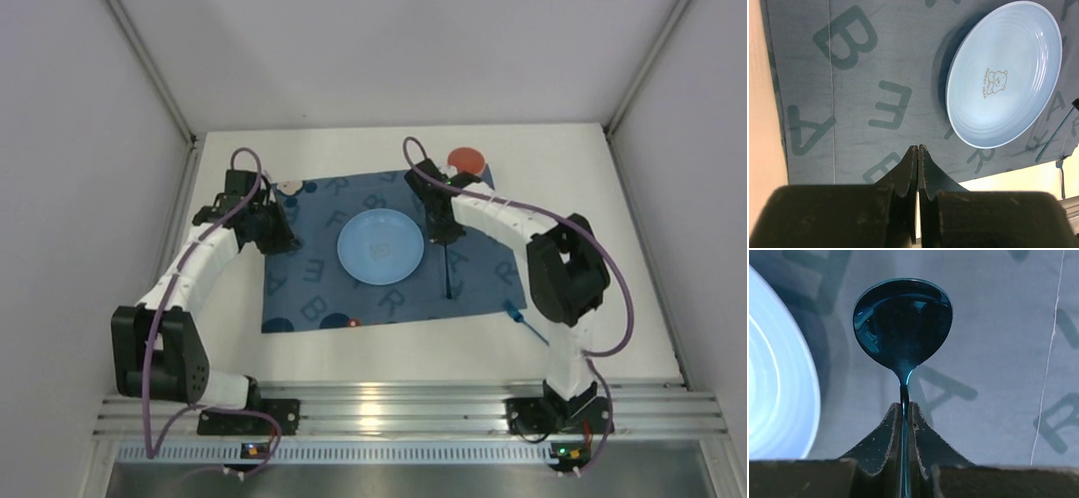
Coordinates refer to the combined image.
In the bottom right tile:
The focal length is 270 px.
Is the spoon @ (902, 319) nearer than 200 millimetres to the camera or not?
Yes.
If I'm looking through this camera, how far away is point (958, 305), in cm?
Somewhere near 17.4 centimetres.
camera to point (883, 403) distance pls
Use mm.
It's about 198 millimetres away.
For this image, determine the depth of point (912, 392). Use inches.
The camera is 7.8 inches from point (912, 392).
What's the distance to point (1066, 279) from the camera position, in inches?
Roughly 7.0 inches.
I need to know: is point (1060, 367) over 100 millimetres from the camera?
Yes.
